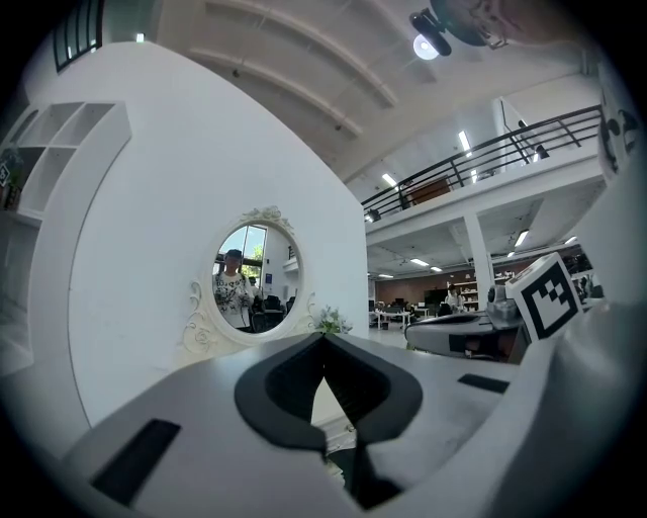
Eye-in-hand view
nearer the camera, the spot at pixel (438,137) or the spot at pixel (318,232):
the spot at pixel (318,232)
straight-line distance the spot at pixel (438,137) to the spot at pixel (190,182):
5.25 m
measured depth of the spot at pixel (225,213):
0.68 m
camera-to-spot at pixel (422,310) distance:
5.23 m
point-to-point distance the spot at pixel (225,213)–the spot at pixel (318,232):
0.60 m
